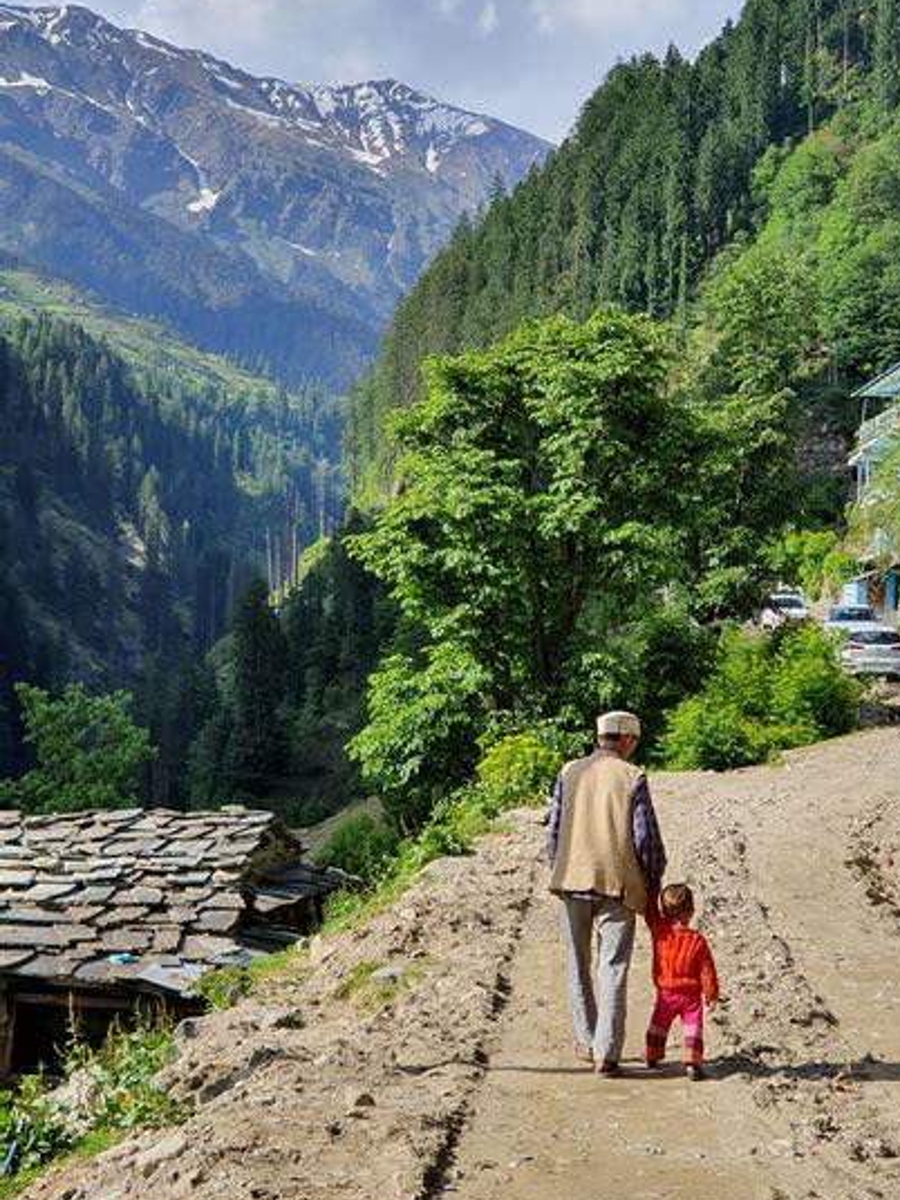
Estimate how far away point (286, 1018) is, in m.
9.250
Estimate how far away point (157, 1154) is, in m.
6.262
